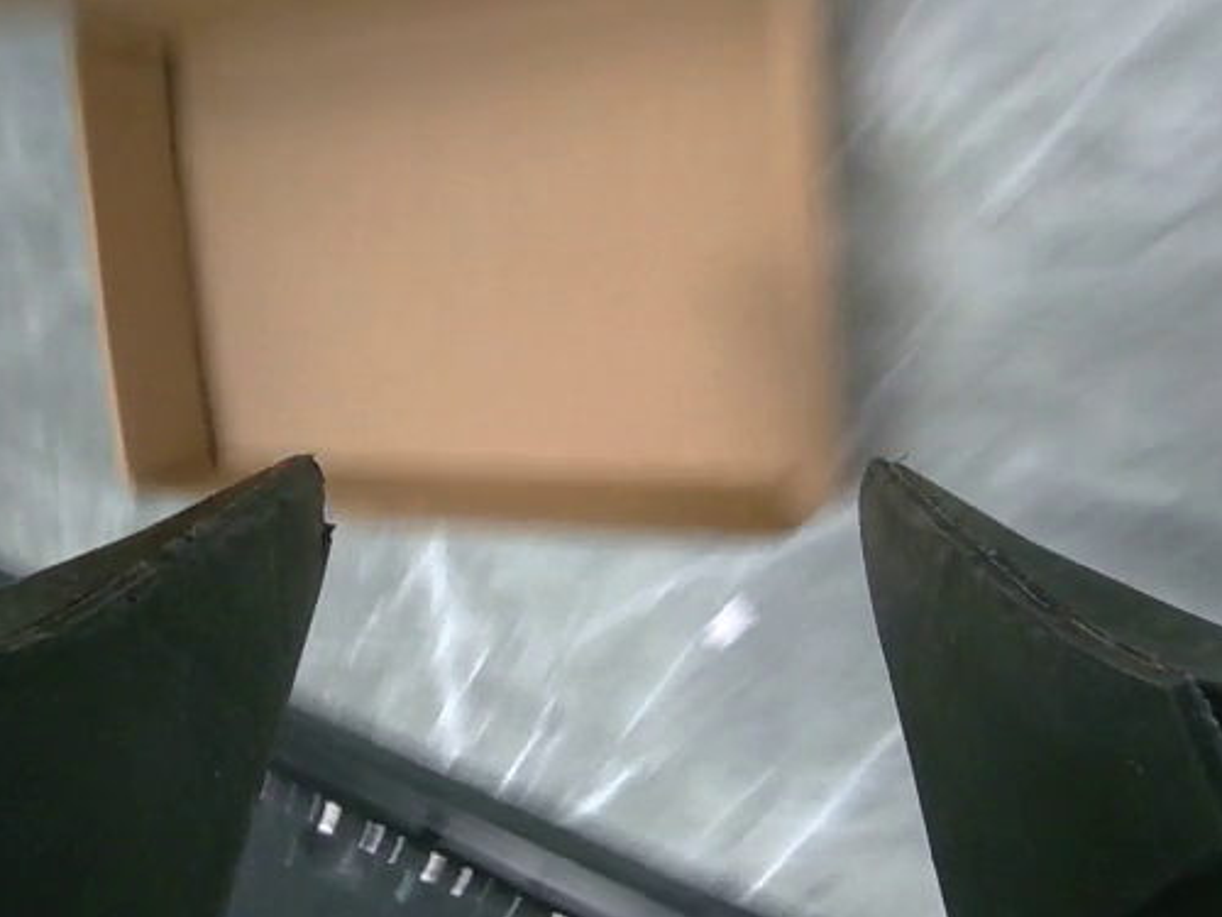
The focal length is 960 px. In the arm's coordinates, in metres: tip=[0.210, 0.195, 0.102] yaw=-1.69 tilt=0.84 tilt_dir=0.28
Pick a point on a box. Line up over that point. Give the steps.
Box: pixel (450, 101)
Going straight down, the gripper lands at: (758, 399)
Error right in the image ≈ -0.085 m
Error up in the image ≈ 0.075 m
Image right, in the arm's axes = (cos(yaw), sin(yaw)) = (cos(-1.69), sin(-1.69)) = (-0.119, -0.993)
Image up, in the arm's axes = (-sin(yaw), cos(yaw)) = (0.993, -0.119)
Move = error right × image right + error up × image up = -0.085 × (-0.119, -0.993) + 0.075 × (0.993, -0.119) = (0.085, 0.075) m
Target = tip + move = (0.210, 0.195) + (0.085, 0.075) = (0.295, 0.270) m
Length of the move = √(0.085² + 0.075²) = 0.113 m
Lined up to begin with (within 0.02 m)? 0.113 ≥ 0.02, so no
